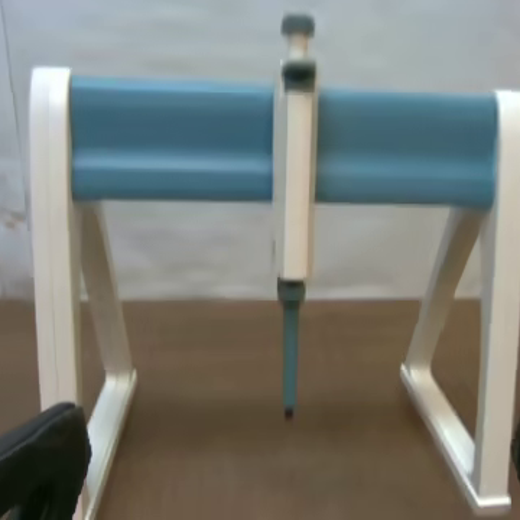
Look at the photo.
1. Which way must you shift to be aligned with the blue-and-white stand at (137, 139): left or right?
left
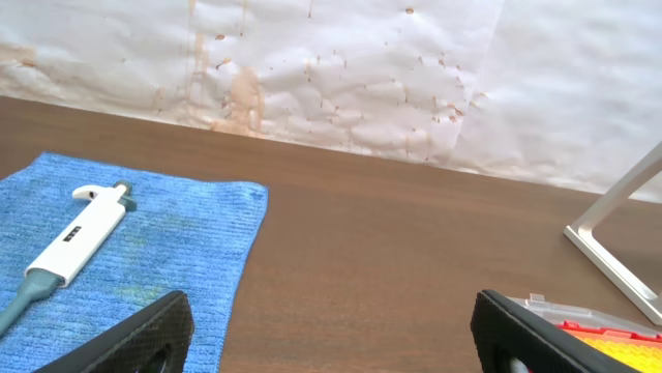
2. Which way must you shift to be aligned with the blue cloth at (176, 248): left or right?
left
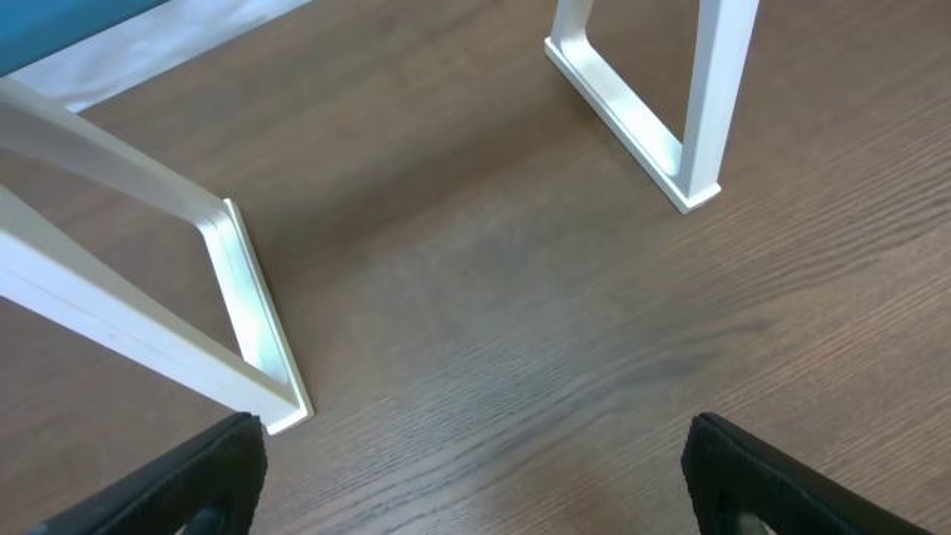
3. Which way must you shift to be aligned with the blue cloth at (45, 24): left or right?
left
